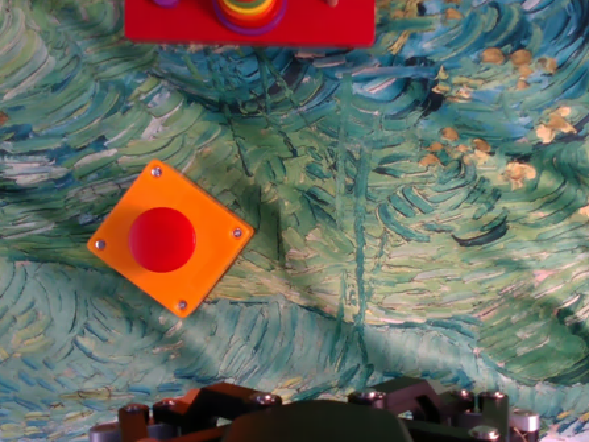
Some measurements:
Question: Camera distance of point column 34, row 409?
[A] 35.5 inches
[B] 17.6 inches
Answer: B

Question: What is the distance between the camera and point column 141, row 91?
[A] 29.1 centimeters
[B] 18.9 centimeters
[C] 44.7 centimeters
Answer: C

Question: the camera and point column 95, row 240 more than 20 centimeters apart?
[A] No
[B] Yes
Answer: B

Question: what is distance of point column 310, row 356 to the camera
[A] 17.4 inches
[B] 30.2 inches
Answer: A

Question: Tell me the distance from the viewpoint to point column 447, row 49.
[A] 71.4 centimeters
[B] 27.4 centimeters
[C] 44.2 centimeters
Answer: C

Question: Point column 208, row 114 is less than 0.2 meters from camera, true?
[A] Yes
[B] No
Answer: B

